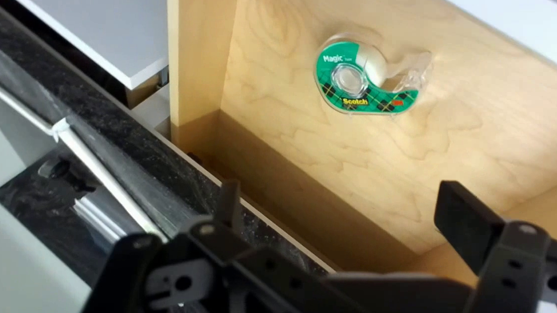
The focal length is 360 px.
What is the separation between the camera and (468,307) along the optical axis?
0.08 meters

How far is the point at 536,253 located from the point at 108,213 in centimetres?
71.0

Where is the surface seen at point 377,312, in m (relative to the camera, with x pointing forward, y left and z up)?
(0.085, -0.023, -0.036)

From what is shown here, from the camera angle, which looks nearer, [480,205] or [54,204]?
[480,205]

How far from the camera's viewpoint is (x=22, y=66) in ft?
1.37

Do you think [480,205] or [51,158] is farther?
[51,158]

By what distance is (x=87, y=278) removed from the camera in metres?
0.87

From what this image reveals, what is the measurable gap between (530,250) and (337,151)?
359 millimetres

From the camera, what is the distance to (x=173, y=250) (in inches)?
4.43

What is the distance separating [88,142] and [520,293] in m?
0.46

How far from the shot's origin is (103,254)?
2.975 feet

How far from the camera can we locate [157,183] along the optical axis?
1.262 ft

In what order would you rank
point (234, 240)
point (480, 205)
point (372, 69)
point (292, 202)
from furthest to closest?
point (292, 202)
point (372, 69)
point (480, 205)
point (234, 240)

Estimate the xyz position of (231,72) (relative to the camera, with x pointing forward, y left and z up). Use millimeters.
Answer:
(474, 61, 110)

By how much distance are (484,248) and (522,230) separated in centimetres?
1.6

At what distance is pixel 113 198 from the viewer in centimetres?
57.1

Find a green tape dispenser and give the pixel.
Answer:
(349, 85)

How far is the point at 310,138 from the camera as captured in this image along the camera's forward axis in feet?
1.56
